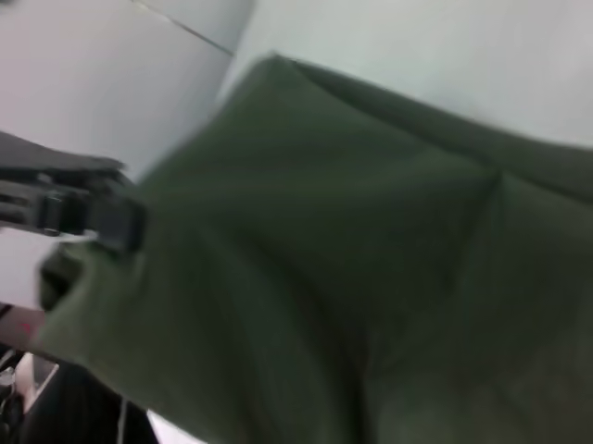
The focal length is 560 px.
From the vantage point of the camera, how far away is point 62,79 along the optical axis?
705 millimetres

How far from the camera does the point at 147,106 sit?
29.90 inches

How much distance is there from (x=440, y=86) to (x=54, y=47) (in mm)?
530

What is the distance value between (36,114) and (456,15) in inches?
21.31

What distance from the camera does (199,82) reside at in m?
0.782

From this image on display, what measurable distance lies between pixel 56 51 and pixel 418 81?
507mm

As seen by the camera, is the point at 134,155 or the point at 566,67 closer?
the point at 566,67

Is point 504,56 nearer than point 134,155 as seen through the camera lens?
Yes

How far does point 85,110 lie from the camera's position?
2.383ft

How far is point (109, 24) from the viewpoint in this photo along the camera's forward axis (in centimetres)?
71.4

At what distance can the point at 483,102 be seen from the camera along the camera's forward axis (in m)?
0.323

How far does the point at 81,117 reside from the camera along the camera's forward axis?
0.726 metres

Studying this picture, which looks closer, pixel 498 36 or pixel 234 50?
pixel 498 36

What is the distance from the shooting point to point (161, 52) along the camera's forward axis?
2.461 feet

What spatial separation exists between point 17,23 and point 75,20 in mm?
66

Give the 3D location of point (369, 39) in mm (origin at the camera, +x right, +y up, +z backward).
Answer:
(54, 148, -451)

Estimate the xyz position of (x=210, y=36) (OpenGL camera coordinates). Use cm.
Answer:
(-12.5, 25.7, -77.2)

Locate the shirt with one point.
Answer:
(352,267)
